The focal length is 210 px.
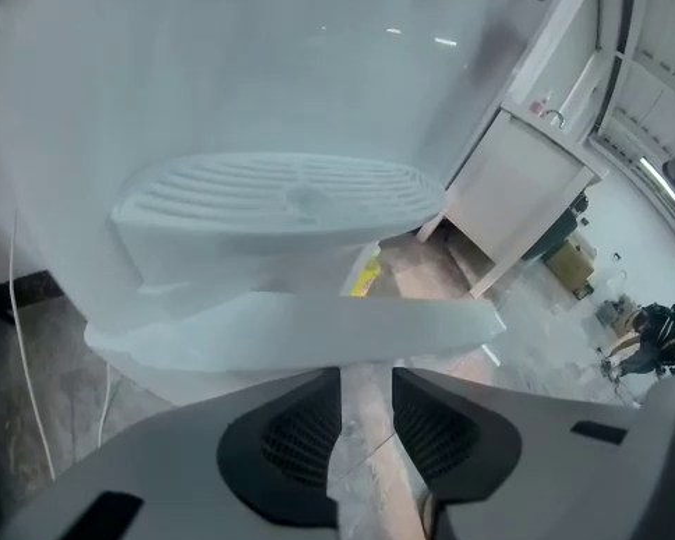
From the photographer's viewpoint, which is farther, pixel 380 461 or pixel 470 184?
pixel 470 184

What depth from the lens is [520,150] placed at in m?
0.594

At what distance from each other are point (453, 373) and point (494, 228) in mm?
684

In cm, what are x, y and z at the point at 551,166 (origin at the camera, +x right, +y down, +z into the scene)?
(80.6, -40.5, 50.9)

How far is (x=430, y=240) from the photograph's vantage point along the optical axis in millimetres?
1119

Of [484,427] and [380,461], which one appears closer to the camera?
[484,427]

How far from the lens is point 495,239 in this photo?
80.8 centimetres

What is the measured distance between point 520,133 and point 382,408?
3.618 feet

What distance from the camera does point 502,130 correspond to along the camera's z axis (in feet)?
2.054

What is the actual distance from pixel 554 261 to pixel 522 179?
2.076 m

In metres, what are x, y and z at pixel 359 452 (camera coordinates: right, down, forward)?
(0.034, 0.395, 0.370)

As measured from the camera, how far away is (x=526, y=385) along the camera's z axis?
1.920ft

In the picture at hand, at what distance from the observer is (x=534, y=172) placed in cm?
57.7

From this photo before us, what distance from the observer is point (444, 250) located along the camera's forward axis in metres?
1.096

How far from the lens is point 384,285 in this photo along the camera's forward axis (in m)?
0.750

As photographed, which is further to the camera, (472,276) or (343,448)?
(472,276)

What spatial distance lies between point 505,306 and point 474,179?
0.702 m
